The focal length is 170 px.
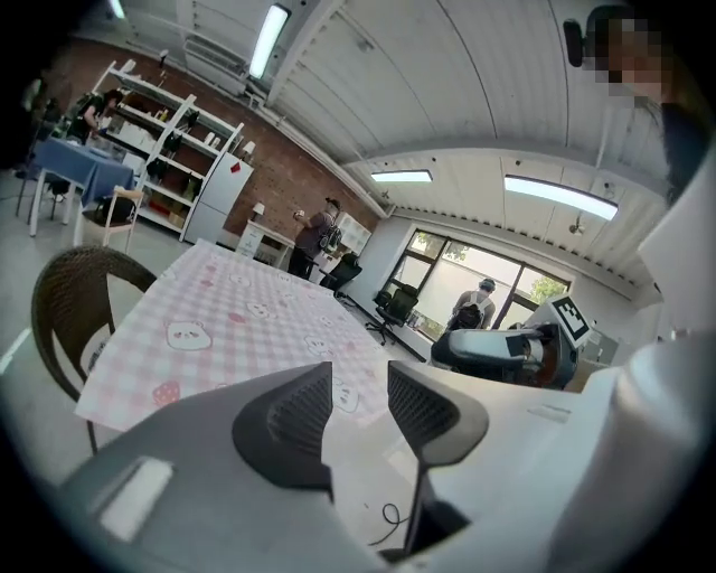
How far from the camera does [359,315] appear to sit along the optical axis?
12.478 feet

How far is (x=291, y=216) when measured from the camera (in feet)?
11.031

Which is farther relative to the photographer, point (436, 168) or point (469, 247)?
point (469, 247)

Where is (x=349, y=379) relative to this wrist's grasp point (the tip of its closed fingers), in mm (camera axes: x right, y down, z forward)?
(-33, 175, 258)

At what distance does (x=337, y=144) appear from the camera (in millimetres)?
2810

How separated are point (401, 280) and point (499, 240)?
240.3 centimetres

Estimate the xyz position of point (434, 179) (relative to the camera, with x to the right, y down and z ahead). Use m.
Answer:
(1.281, -1.796, 2.491)

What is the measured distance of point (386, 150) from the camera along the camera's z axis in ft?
7.605

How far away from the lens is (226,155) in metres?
1.747

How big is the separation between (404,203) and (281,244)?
10.235ft

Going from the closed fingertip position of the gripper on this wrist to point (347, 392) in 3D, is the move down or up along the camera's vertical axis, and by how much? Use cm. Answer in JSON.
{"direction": "down", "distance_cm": 17.7}

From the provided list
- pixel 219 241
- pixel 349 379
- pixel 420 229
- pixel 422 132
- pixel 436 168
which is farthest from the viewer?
pixel 420 229

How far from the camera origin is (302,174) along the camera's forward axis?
10.154 ft

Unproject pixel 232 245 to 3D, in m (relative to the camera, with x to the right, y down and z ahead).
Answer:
(-2.555, -0.763, 2.851)

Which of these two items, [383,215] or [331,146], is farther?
[383,215]

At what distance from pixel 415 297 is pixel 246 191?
3951 mm

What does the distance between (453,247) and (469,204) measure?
46.51 inches

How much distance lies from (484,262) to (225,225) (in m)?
5.236

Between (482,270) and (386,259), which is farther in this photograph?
(386,259)

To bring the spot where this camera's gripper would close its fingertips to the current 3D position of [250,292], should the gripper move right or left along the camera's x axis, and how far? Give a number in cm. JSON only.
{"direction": "left", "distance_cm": 35.2}

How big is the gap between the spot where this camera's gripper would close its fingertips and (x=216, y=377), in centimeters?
24.6

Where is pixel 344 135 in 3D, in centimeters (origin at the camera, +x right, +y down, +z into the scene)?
(-29.0, -267.2, 245.5)

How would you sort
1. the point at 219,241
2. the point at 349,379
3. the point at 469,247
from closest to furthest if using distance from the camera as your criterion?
the point at 349,379
the point at 219,241
the point at 469,247

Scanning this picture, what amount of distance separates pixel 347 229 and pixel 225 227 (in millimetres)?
2696

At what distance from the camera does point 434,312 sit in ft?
11.472

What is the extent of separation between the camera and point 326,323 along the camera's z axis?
1.953 ft

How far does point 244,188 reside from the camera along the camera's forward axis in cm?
256.1
